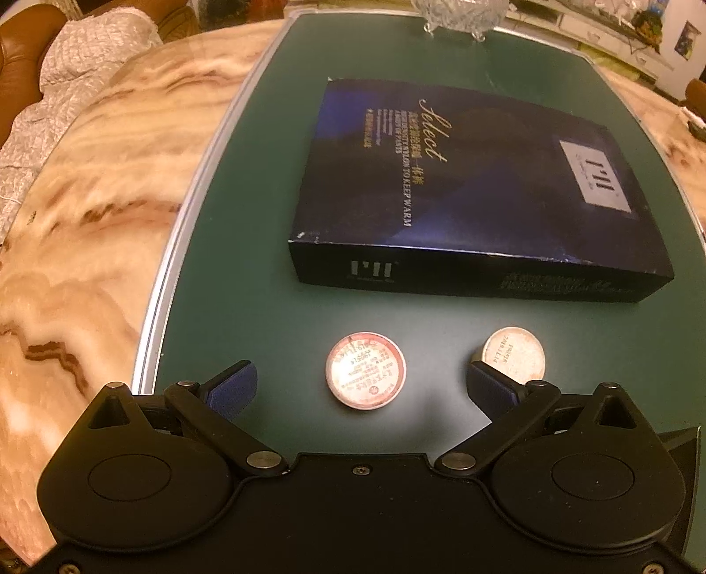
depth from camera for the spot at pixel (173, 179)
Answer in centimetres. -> around 26 centimetres
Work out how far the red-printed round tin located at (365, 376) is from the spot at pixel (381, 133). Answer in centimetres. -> around 15 centimetres
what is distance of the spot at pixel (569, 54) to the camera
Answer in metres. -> around 0.40 metres
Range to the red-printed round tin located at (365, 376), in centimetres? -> around 16 centimetres
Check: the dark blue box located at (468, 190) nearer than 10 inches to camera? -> yes
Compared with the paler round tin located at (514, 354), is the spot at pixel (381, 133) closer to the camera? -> no
